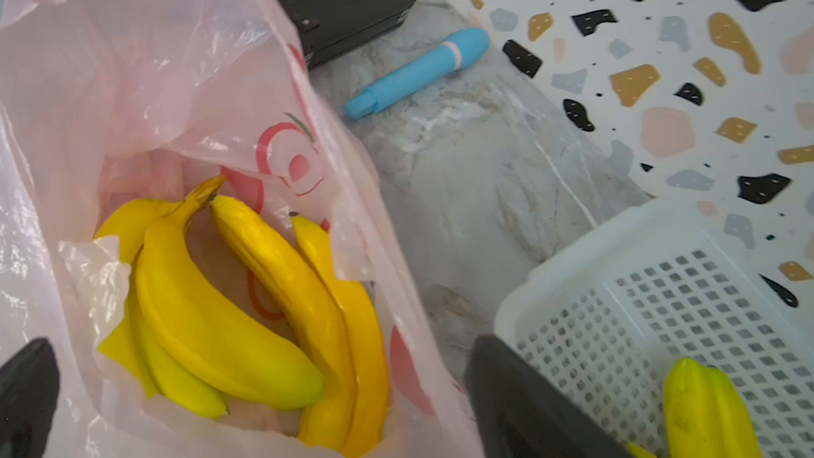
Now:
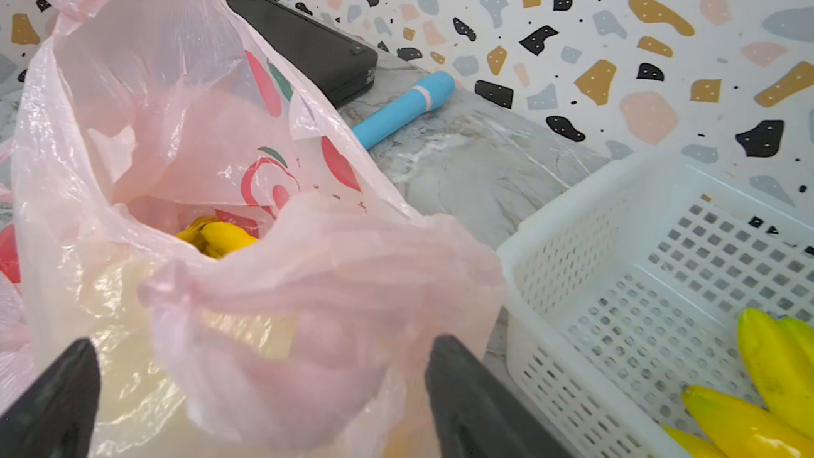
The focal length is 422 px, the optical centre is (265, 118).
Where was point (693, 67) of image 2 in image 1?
[736, 104]
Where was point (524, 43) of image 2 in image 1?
[575, 18]
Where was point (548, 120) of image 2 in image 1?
[565, 102]
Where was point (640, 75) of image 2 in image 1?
[680, 92]
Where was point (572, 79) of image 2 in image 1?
[608, 72]
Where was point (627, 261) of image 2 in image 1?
[597, 279]
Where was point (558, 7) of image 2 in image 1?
out of view
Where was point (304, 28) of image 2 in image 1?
out of view
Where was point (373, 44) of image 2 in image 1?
out of view
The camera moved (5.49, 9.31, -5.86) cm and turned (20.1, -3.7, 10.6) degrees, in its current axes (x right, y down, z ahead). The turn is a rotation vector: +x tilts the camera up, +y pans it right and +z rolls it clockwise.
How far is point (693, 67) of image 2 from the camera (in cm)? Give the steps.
In image 1: (736, 104)
Lens distortion: small
With the camera's turn undone = (736, 104) rotated by (-20.1, 3.7, -10.6) degrees = (812, 160)
Shift in x = 812 - 693 = 119 px
Pixels from centre = 812 - 265 = 547 px
Depth = (focal length * move right - pixels from centre * move ahead) / shift = (422 * 5.49 - 547 * (-5.86)) / 119 = (2316.78 - (-3205.42)) / 119 = 5522.2 / 119 = 46.4 cm
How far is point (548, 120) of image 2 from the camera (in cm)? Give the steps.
In image 1: (565, 102)
Lens distortion: small
With the camera's turn undone = (565, 102) rotated by (-20.1, 3.7, -10.6) degrees = (622, 193)
Shift in x = 622 - 548 = 74 px
Pixels from centre = 622 - 265 = 357 px
Depth = (focal length * move right - pixels from centre * move ahead) / shift = (422 * 5.49 - 357 * (-5.86)) / 74 = (2316.78 - (-2092.02)) / 74 = 4408.8 / 74 = 59.6 cm
